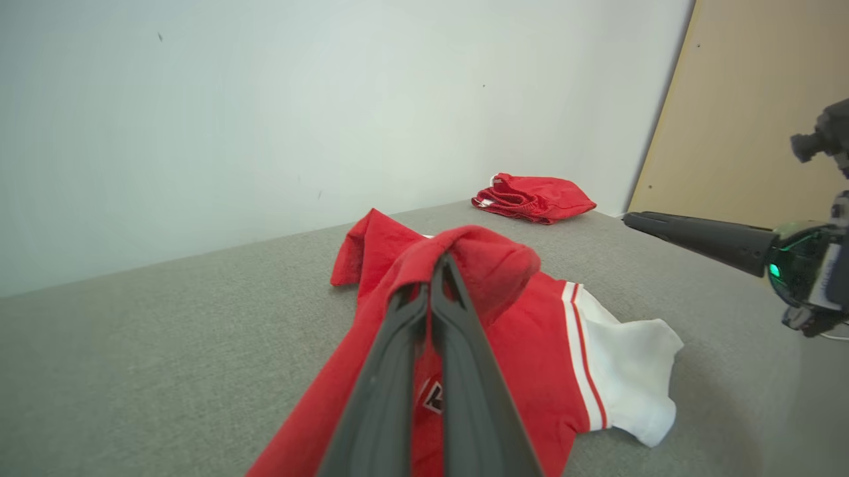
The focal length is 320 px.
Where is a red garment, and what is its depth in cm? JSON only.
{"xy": [540, 199], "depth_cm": 46.3}
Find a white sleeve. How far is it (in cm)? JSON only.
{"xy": [632, 348], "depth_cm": 23.6}
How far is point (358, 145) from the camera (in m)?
0.57
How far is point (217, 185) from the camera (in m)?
0.47
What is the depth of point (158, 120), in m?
0.40
